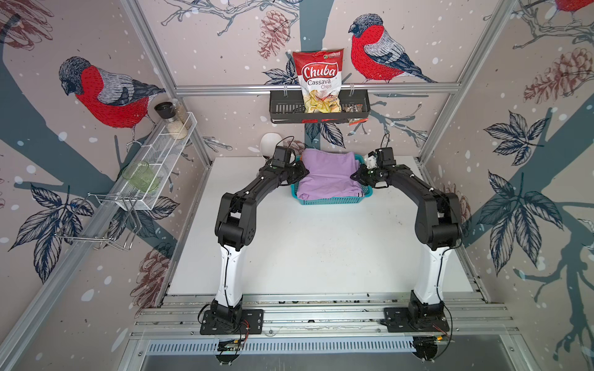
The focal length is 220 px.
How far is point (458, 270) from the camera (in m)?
0.863
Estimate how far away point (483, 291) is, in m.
0.849
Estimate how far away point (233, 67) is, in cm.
90.9
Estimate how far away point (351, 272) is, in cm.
85.3
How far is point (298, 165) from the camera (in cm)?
91.7
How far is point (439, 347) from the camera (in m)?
0.703
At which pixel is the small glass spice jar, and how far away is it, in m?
(182, 113), 0.870 m
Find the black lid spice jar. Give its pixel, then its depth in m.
(167, 110), 0.798 m
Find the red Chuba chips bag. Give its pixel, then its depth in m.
(319, 72), 0.813 m
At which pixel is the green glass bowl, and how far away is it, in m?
(142, 177), 0.678 m
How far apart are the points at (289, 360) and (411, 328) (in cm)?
39.9
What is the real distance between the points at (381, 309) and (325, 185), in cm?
50.7
